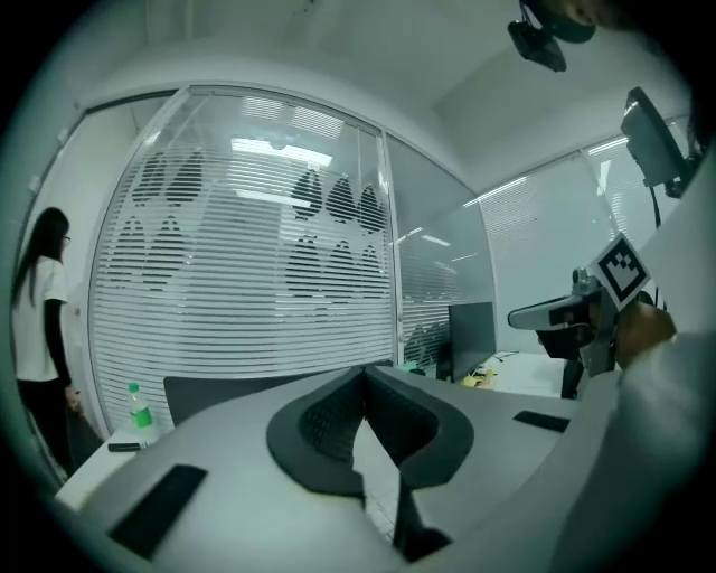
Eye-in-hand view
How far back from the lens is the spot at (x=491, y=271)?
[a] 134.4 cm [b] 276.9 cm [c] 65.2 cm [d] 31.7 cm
a
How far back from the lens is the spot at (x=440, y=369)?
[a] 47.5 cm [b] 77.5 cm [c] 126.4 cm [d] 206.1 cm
b
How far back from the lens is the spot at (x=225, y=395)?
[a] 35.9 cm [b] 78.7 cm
a
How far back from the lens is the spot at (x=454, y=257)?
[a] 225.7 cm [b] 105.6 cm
b
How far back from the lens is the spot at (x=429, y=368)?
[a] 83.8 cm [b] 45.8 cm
a
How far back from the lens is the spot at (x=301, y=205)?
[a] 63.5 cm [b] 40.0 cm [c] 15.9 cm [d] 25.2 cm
a
